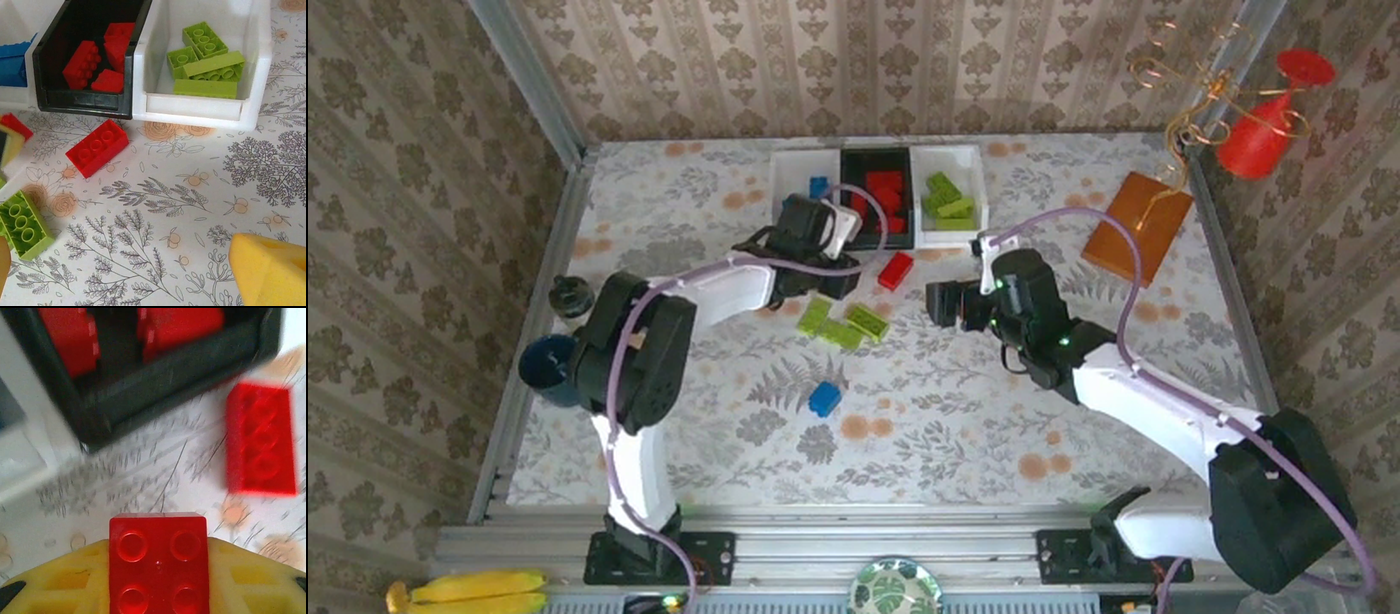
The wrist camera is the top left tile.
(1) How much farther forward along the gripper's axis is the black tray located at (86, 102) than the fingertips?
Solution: 21.2 cm
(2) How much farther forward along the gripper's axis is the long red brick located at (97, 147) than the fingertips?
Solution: 17.9 cm
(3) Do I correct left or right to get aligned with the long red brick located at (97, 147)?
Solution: Left
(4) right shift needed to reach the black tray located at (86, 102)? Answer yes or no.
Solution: No
